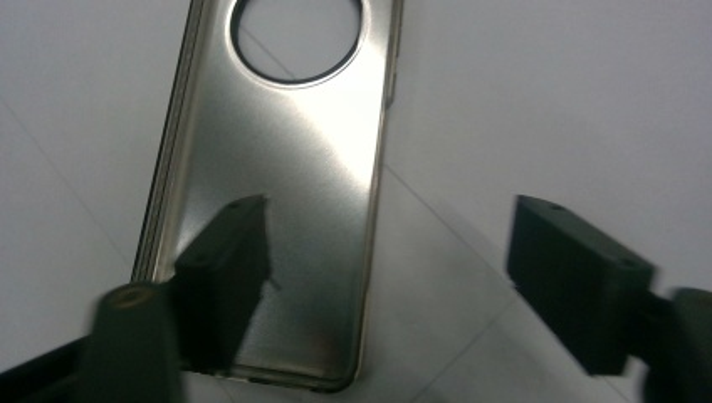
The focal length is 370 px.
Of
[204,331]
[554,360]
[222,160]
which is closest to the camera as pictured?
[204,331]

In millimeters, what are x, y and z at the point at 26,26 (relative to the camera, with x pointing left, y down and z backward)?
(141, -75, -156)

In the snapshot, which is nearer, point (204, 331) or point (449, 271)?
point (204, 331)

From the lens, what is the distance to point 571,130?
12.9 centimetres

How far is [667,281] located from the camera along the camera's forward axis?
0.386ft

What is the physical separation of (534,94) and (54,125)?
0.615 ft

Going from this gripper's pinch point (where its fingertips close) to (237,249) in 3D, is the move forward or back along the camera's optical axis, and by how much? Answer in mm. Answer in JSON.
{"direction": "back", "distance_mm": 39}

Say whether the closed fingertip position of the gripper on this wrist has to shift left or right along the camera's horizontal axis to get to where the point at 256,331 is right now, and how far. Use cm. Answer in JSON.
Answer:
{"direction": "left", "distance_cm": 4.3}

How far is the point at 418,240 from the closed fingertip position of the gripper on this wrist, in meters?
0.021

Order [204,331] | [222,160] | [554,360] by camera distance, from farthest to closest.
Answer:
[222,160] → [554,360] → [204,331]

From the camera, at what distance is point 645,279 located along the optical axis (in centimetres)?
6.2

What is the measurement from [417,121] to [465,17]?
47 mm

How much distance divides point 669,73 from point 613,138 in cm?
3.3

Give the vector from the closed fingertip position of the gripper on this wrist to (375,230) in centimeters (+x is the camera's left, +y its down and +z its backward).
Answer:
(0.2, 0.4, -1.6)

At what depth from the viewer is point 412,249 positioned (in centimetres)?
12.6

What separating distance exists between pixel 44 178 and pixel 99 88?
0.042 meters

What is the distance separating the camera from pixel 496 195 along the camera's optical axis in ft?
0.417

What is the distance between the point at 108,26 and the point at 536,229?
0.591 ft

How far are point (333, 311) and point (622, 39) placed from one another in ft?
0.475

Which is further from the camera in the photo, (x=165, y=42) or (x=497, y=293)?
(x=165, y=42)

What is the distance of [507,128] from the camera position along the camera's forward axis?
0.430 feet

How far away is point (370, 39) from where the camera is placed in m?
0.141

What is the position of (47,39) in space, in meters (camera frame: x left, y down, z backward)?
(0.130, -0.069, -0.154)

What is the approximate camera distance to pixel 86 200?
13.9cm

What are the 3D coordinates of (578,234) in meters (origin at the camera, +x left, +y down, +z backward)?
(-0.044, 0.007, -0.072)

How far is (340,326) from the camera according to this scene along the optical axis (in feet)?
0.403
